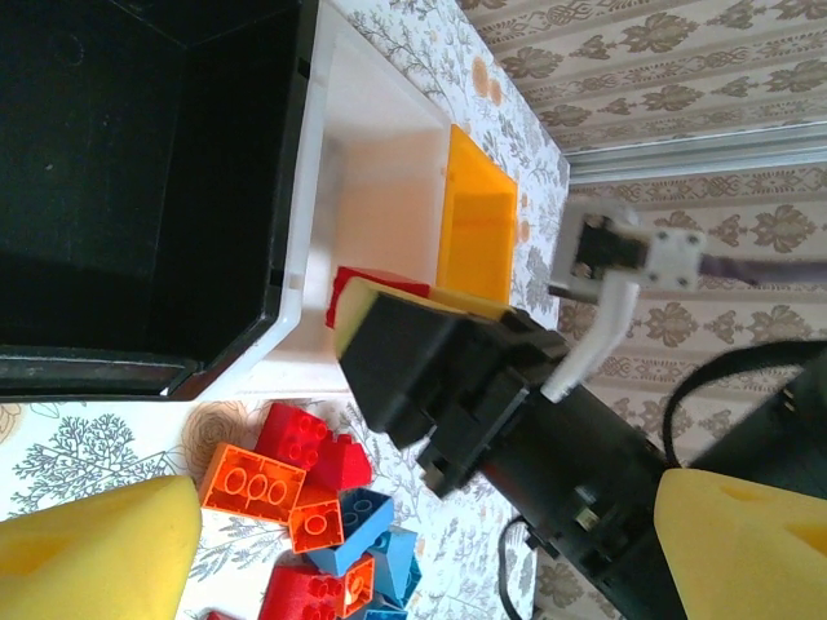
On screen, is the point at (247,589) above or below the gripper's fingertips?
below
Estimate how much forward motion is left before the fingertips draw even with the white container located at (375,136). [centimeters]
27.1 cm
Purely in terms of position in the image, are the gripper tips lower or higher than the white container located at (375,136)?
lower
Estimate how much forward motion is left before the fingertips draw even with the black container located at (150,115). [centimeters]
17.6 cm
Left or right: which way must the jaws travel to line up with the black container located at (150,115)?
left
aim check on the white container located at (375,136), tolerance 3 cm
no
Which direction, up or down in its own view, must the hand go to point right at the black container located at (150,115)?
up
